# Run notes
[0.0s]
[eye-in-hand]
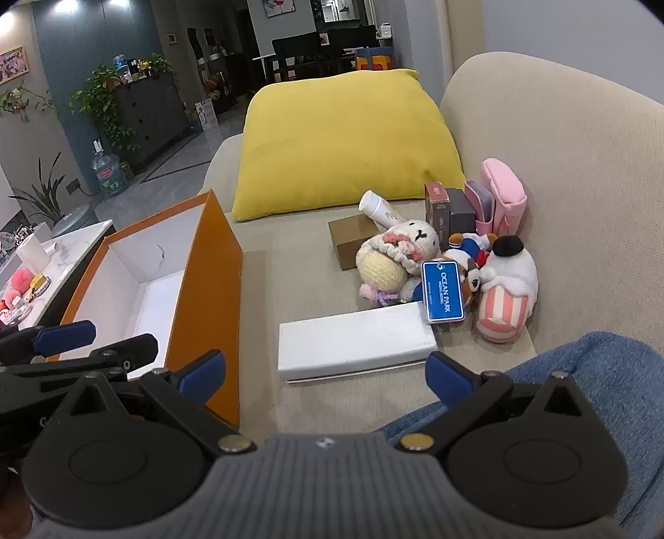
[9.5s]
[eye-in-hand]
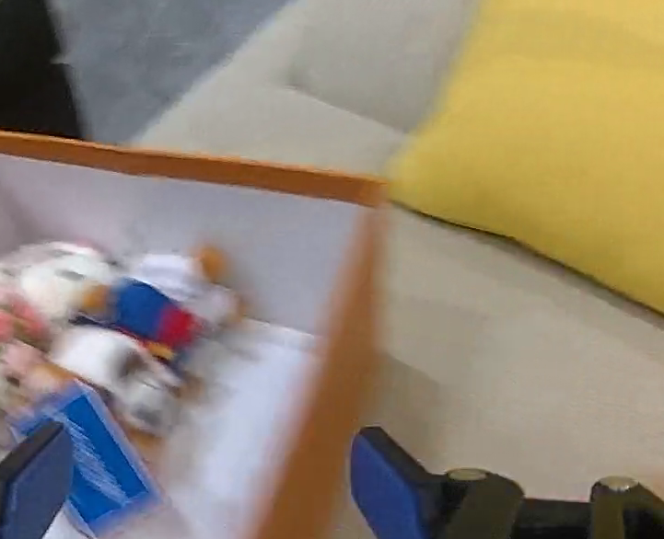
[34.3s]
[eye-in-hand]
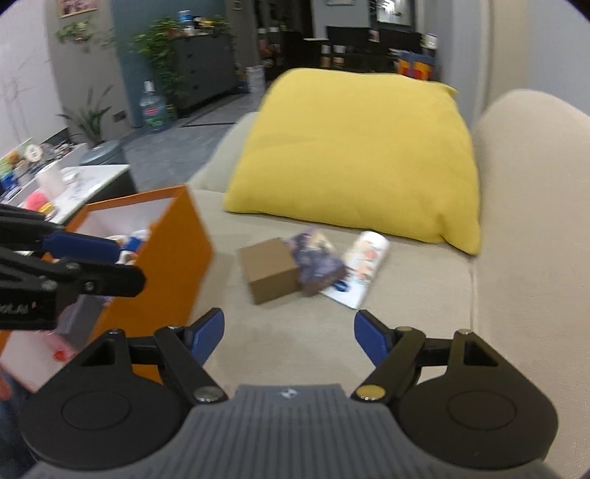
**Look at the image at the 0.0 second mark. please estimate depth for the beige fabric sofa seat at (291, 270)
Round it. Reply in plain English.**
I'd say 44 centimetres.

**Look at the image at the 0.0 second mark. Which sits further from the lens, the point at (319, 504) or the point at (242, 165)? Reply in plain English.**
The point at (242, 165) sits farther back.

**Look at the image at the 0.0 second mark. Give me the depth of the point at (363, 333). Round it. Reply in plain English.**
Roughly 30 centimetres from the viewpoint.

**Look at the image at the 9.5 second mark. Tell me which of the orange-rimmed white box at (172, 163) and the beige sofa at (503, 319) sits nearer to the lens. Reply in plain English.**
Going with the orange-rimmed white box.

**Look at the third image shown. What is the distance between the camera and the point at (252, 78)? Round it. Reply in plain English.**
The depth is 297 centimetres.

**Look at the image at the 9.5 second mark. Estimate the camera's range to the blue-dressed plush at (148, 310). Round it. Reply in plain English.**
30 centimetres or so.

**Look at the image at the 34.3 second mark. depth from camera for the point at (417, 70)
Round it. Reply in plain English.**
150 centimetres or so.

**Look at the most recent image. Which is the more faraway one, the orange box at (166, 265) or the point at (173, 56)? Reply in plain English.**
Looks like the point at (173, 56).

